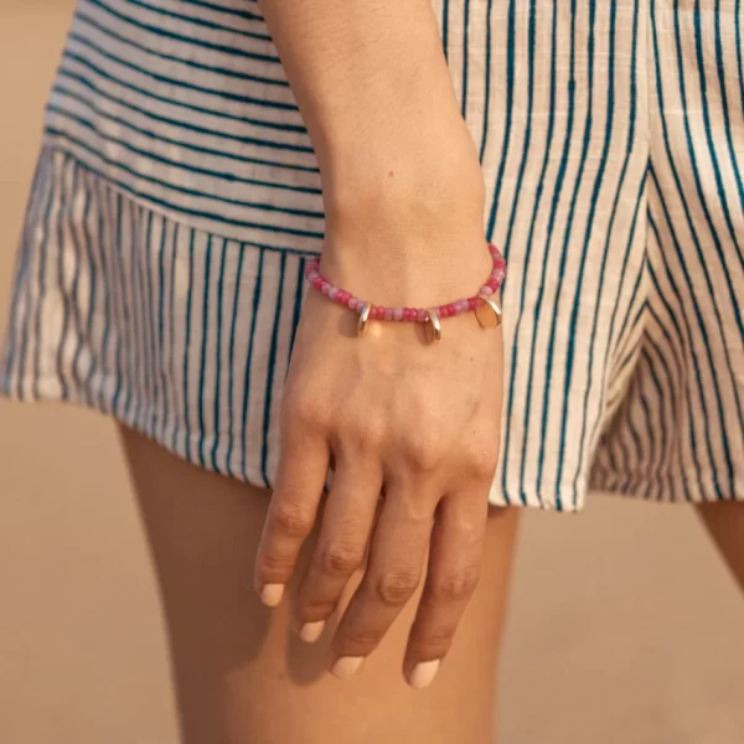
Question: I'd like the distance from the camera to the beaded bracelet at (419, 315). In inches, please. A rough figure will do. Reply in plain English.
Answer: It's about 21 inches away.

Question: Report the depth value at the point at (158, 41). In inches, please. A rough figure will do. Reply in plain English.
Answer: Somewhere near 23 inches.

Question: Estimate how far from the lens the point at (165, 285) is. In inches, please. A rough figure will do. Reply in plain English.
Answer: The camera is 23 inches from the point at (165, 285).

Question: Determine the distance from the beaded bracelet at (419, 315) to the point at (366, 263). In inches, please. A rough figure will do. Reply in plain English.
Answer: Best guess: 1 inch.

